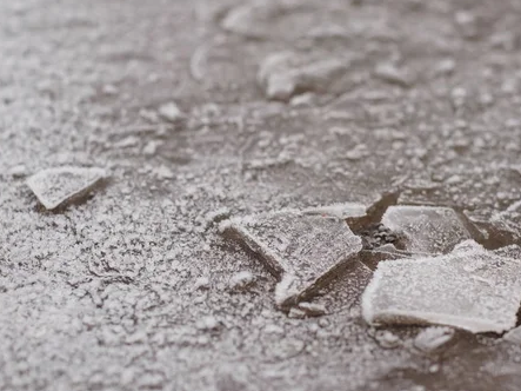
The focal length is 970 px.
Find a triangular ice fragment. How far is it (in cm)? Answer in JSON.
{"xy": [296, 249], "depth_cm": 71.4}
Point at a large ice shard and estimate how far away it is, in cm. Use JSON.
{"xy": [449, 290], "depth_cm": 68.0}
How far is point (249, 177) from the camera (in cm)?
80.5
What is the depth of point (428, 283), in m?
0.68
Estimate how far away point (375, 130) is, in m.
0.87
